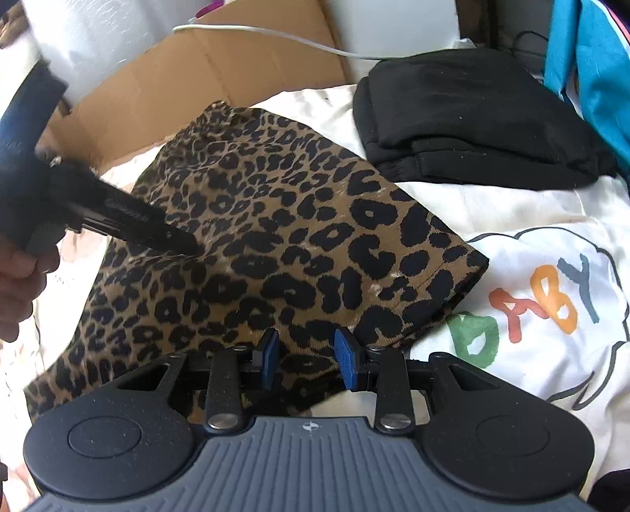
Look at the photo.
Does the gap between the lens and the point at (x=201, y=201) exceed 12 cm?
yes
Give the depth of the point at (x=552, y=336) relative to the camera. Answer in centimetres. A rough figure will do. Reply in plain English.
Seen from the camera, the point at (x=552, y=336) lies at a depth of 12 cm.
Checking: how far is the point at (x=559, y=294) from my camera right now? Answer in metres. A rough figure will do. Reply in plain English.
Measured from the camera, the point at (x=559, y=294) is 0.13 m away.
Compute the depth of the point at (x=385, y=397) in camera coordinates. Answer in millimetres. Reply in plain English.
The point at (x=385, y=397) lies at roughly 67 mm from the camera.
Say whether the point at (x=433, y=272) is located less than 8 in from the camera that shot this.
yes
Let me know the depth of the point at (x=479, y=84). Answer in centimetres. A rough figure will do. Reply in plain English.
The camera sees the point at (x=479, y=84) at a depth of 24 cm.
